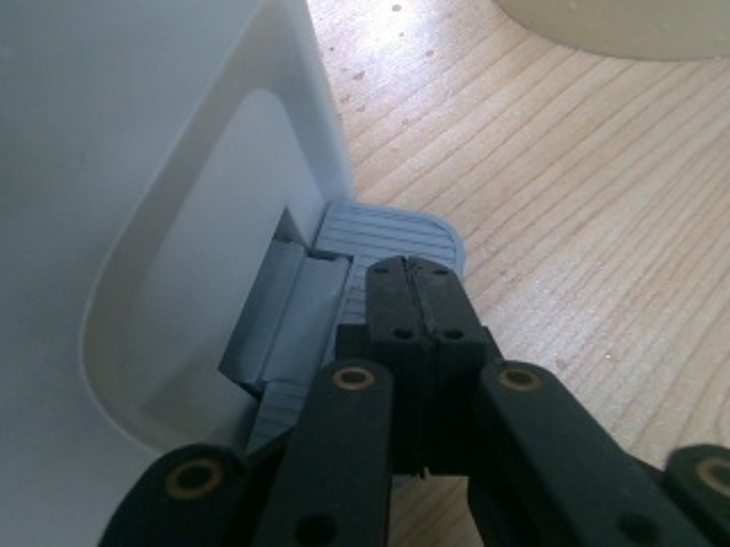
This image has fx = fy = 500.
Can you see the grey pedal?
yes
Is the spot at pixel (299, 370) nearer than 2.9 inches to the camera or not?
no
please estimate depth for the spot at pixel (603, 297)
Roughly is fine. Answer in a sentence.
The spot at pixel (603, 297) has a depth from the camera of 5 inches.
